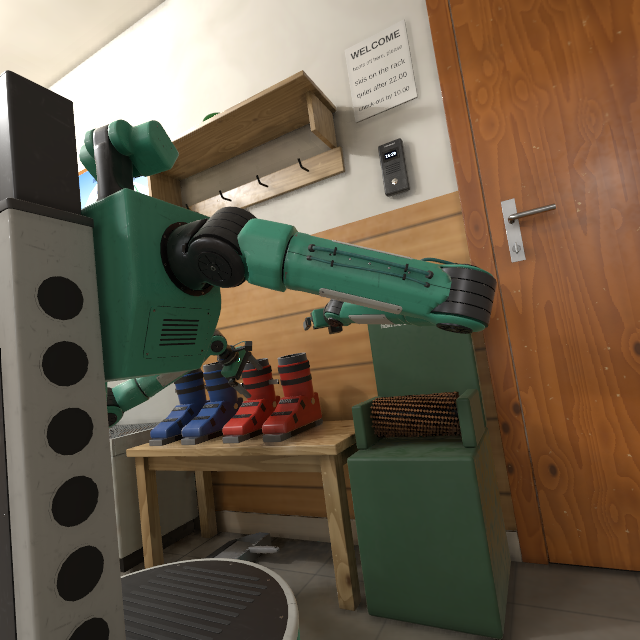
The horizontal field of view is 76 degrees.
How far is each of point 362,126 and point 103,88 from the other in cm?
166.6

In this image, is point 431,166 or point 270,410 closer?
point 431,166

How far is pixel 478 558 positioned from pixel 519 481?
1.257 feet

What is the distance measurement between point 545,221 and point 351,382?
838 millimetres

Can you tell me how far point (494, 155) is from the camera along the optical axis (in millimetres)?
1310

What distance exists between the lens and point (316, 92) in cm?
146.1

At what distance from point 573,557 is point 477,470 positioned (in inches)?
20.34

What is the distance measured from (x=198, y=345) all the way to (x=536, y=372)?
1.018m

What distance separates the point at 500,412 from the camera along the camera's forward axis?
1.285 metres

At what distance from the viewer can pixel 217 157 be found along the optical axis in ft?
5.946

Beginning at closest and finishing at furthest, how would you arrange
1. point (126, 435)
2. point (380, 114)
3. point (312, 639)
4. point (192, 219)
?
point (192, 219) < point (312, 639) < point (380, 114) < point (126, 435)

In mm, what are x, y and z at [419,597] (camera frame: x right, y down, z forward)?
(252, 704, 1029)

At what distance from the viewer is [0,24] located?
2.068m

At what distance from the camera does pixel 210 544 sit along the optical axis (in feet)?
5.541

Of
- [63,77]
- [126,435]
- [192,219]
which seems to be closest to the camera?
[192,219]

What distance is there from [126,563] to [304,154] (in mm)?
1747

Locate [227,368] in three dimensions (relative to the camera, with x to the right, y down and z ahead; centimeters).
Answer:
(-29.9, 15.7, 131.2)

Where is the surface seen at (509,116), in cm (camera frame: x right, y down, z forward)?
(60.3, -64.8, 129.2)

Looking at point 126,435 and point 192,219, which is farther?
point 126,435

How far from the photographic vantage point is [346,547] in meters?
1.138

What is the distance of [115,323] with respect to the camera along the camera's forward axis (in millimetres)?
646

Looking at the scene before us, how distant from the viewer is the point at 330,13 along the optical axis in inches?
63.50

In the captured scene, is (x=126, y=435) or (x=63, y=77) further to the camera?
(x=63, y=77)
